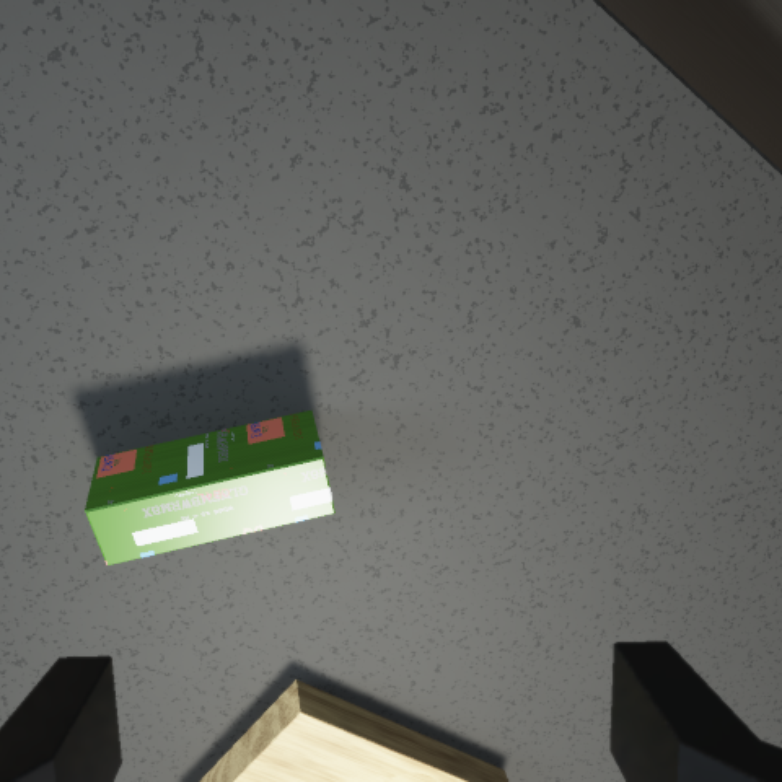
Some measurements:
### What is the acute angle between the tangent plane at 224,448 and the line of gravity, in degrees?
0°

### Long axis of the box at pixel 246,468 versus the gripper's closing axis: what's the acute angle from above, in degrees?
7°

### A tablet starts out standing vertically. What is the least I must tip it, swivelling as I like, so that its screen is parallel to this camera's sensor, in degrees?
60°

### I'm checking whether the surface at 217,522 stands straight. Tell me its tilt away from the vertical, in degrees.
90°

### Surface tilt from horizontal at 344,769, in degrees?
0°

